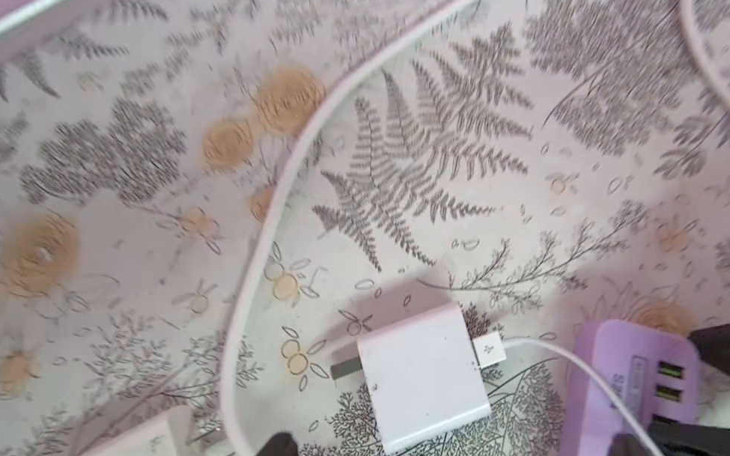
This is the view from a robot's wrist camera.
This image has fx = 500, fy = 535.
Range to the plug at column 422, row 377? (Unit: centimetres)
23.6 centimetres
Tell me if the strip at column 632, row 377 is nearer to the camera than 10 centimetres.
no
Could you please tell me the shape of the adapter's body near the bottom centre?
Roughly square, with rounded corners
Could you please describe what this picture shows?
It shows a white charging adapter with a USB cable plugged in, a purple block with USB ports, and other white cables on a pale surface printed with ferns and flowers.
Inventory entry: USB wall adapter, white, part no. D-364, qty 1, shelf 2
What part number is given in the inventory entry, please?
D-364
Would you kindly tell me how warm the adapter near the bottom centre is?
I'm sorry, but I can't tell its temperature from a photo.
